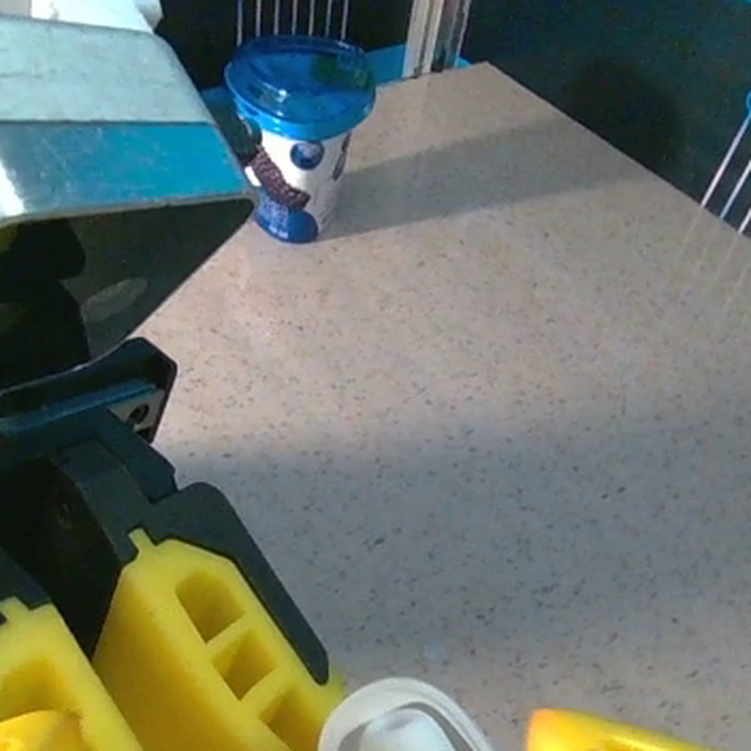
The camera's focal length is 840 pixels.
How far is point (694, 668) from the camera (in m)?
0.39
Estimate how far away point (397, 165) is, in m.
0.66
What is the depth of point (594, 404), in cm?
49.9
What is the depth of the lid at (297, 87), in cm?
53.3
